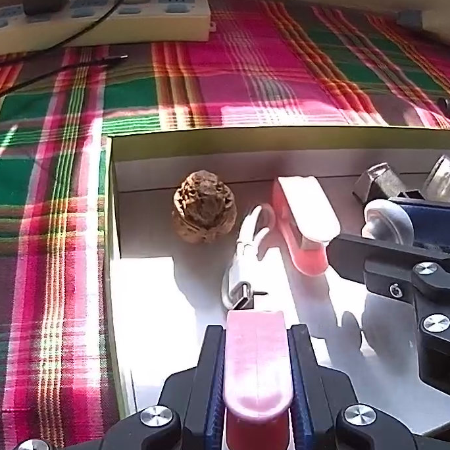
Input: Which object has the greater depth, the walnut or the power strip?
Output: the power strip
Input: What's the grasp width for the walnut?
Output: approximately 2.6 centimeters
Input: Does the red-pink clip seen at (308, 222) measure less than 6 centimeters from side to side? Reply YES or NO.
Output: YES
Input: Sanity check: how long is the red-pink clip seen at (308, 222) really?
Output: approximately 4.4 centimeters
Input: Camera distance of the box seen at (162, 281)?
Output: approximately 16.4 centimeters
